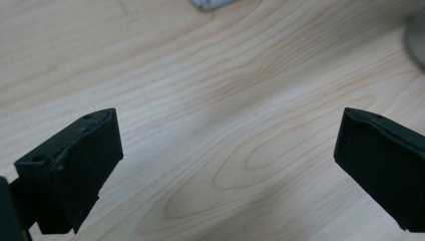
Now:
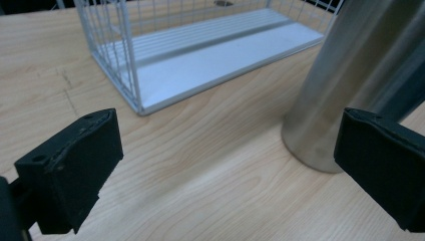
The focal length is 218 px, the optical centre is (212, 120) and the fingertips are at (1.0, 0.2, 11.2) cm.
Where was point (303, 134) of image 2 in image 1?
out of view
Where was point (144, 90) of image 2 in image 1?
out of view
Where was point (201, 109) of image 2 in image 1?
[285, 5]
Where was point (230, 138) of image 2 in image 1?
[327, 43]
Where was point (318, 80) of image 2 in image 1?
out of view
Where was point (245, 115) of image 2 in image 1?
[347, 15]
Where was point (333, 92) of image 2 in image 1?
out of view
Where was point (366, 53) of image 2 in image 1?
out of view
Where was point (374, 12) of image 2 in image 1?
out of view
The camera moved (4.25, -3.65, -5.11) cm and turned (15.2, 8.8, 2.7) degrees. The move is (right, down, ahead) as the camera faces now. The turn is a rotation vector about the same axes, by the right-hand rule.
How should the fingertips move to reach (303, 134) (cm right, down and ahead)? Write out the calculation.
In image 1: out of view, so can't triangulate
Depth by eye ≈ 22.5 cm
Right of the camera = (x − centre x) × depth / focal length = (303 − 212) × 22.5 / 218 = 9.4 cm
Down from the camera = (y − centre y) × depth / focal length = (134 − 120) × 22.5 / 218 = 1.4 cm
Offset = (right, down, depth) − fingertips = (9.4, 1.4, 22.5) − (1.0, 0.2, 11.2) = (8.4, 1.2, 11.3) cm
Is that point where the fingertips would close? no
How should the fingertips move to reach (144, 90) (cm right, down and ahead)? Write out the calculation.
In image 1: out of view, so can't triangulate
Depth by eye ≈ 26.4 cm
Right of the camera = (x − centre x) × depth / focal length = (144 − 212) × 26.4 / 218 = -8.2 cm
Down from the camera = (y − centre y) × depth / focal length = (90 − 120) × 26.4 / 218 = -3.6 cm
Offset = (right, down, depth) − fingertips = (-8.2, -3.6, 26.4) − (1.0, 0.2, 11.2) = (-9.2, -3.8, 15.2) cm
Is that point where the fingertips would close? no
